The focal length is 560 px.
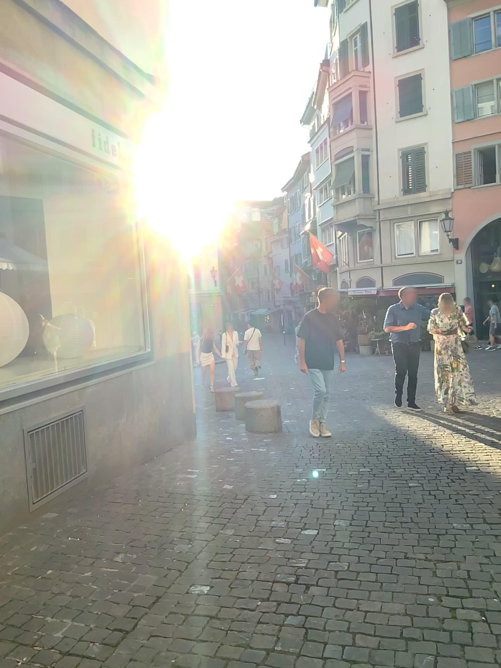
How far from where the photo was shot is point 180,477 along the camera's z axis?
492 centimetres

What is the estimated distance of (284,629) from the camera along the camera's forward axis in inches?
97.6

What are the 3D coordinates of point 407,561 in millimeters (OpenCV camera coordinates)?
(883, 1312, 3111)

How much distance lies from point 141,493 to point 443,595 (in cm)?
252

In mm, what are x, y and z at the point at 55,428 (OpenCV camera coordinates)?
(-1488, 774, 4250)

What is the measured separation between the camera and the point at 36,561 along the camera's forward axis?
3.20 m

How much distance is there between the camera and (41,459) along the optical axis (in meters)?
4.08

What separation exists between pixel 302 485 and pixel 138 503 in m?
1.37

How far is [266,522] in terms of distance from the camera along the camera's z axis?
3.82m

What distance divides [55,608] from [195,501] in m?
1.68

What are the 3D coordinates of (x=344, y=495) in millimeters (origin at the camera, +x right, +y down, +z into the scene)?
(743, 1322, 4344)

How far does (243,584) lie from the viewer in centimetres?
291

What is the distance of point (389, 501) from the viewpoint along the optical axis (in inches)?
164

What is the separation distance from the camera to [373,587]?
283cm

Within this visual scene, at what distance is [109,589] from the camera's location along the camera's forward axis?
113 inches
